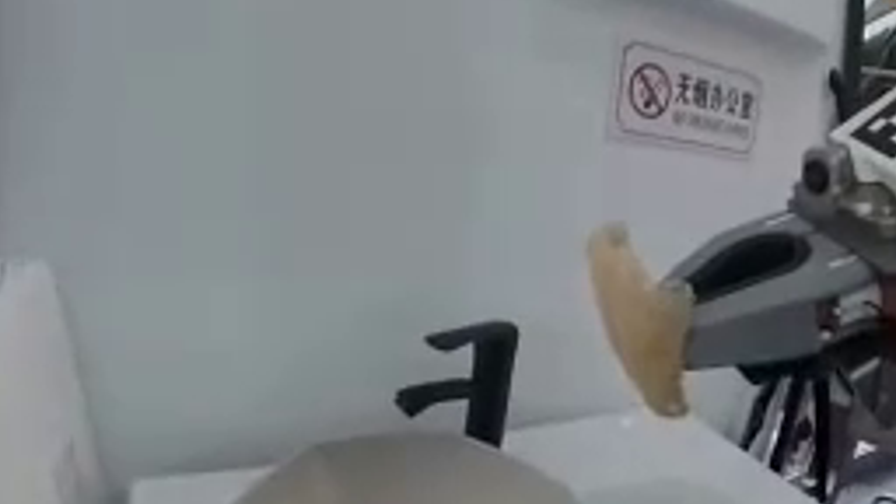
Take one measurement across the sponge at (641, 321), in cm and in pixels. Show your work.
Real size ≈ 3.9 cm
Edge pixels: (606, 335), (691, 302)
Size in the image = √((691 - 606)² + (335 - 302)²) = 91 px
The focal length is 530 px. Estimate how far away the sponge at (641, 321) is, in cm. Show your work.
Depth = focal length · real size / size in the image = 530 · 3.9 / 91 = 22.7 cm
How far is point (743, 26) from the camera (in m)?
0.616
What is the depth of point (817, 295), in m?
0.193
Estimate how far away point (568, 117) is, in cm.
57.8
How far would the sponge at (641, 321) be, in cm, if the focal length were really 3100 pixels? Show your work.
Depth = focal length · real size / size in the image = 3100 · 3.9 / 91 = 132.9 cm
